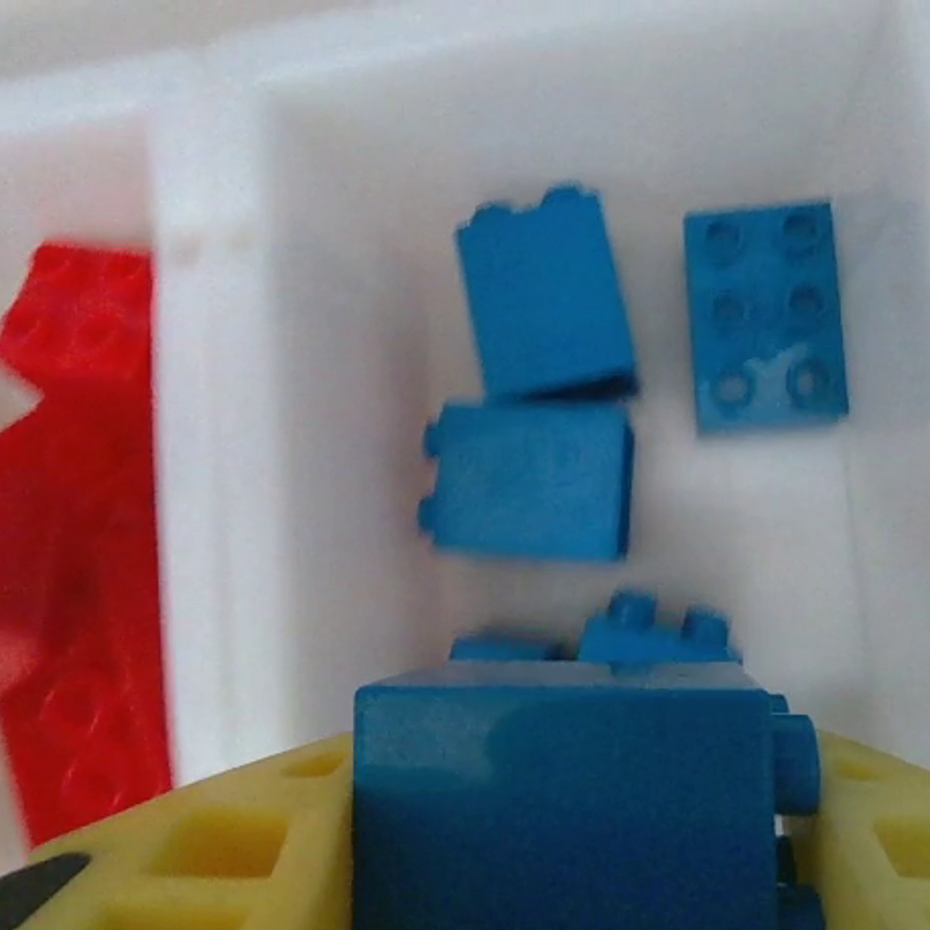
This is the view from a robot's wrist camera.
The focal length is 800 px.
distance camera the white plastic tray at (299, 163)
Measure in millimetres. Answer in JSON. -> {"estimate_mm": 135}
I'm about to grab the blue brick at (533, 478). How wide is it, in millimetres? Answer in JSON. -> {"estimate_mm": 40}
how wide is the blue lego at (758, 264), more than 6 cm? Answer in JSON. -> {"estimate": false}
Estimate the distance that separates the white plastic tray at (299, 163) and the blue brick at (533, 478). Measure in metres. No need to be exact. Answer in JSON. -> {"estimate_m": 0.07}
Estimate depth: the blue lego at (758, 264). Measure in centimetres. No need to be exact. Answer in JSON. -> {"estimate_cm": 17}
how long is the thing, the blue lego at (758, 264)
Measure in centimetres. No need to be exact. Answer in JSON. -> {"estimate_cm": 5}
